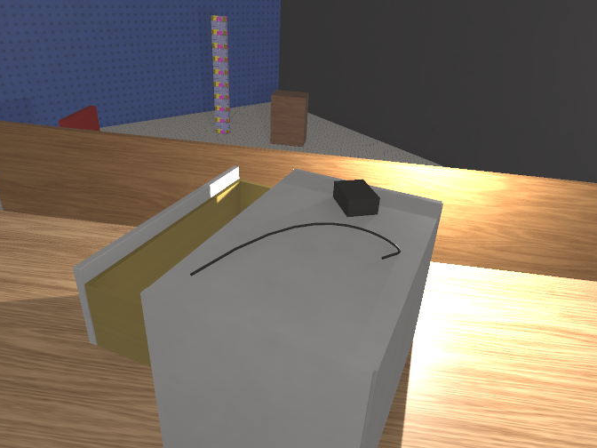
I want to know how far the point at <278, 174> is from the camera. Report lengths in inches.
The image puts the point at <278, 174> at a depth of 49.9in.
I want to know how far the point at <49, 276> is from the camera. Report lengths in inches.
The image puts the point at <49, 276> at a depth of 42.8in.
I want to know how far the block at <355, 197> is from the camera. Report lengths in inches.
The image puts the block at <355, 197> at a depth of 29.2in.
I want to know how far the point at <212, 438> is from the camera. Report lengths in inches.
The image puts the point at <212, 438> at a depth of 24.9in.
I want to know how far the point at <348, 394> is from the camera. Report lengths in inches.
The image puts the point at <348, 394> at a depth of 19.2in.
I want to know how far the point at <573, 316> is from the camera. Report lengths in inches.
The image puts the point at <573, 316> at a depth of 40.8in.
